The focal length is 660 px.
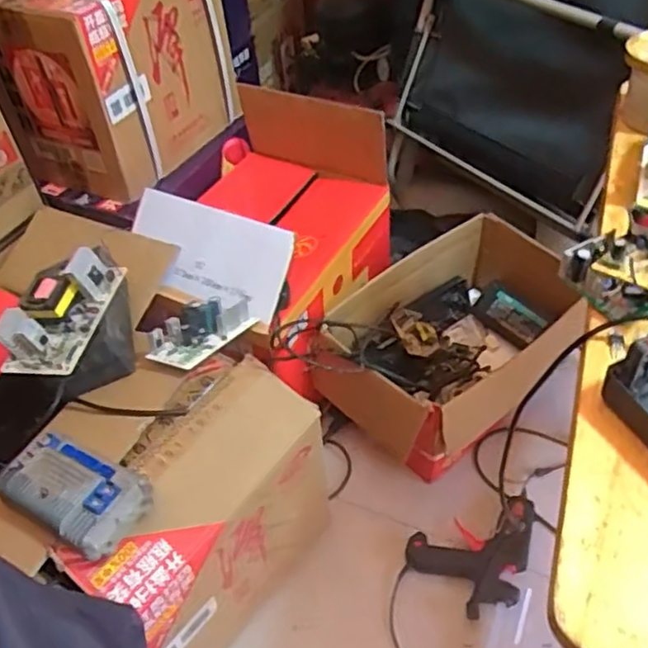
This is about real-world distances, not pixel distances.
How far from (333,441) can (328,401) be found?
2.72 inches

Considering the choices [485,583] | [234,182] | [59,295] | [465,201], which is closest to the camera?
[59,295]

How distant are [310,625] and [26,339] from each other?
0.532m

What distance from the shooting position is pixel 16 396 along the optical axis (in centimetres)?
87.8

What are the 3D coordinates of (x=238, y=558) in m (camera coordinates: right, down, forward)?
(-0.099, 0.274, 0.770)

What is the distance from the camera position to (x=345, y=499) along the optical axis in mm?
1013

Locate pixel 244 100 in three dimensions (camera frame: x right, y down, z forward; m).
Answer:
(-0.130, -0.368, 1.087)

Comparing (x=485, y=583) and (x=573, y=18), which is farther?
(x=573, y=18)

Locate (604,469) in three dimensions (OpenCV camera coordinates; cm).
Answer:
(17.8, 9.2, 41.7)

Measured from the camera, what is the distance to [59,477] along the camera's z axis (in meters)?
0.668

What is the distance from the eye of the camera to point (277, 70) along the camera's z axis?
5.417ft

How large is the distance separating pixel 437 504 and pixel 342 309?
1.092 feet

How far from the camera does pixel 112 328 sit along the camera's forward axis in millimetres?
796

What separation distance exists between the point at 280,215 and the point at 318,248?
0.101 m

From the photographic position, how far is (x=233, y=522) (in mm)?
713

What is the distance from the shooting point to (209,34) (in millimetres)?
1032

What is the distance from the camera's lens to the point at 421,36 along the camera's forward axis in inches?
47.95

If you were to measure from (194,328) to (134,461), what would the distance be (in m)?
0.189

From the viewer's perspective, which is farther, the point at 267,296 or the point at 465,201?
the point at 465,201

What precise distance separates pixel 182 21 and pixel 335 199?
1.147ft

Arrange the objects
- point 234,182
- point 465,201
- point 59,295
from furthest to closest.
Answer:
point 465,201
point 234,182
point 59,295

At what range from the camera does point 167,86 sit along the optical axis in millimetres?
991
